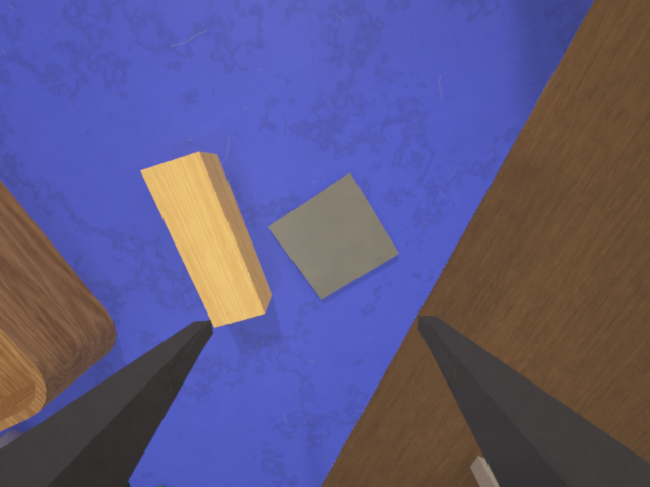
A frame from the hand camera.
Q: distance between pixel 145,347 and the block at pixel 210,235? 6.2 inches.
Q: distance between pixel 385,290 and the tile at pixel 334,237? 2.8 inches.
Q: distance between pixel 518,321 and pixel 399,341? 48.3 inches.
Q: distance between pixel 238,224 and pixel 628,33? 57.1 inches.
Compare pixel 518,321 with the block at pixel 210,235: which one is closer to the camera? The block at pixel 210,235.
If I'm looking through this camera, how far away is the tile at pixel 334,237? 9.0 inches.
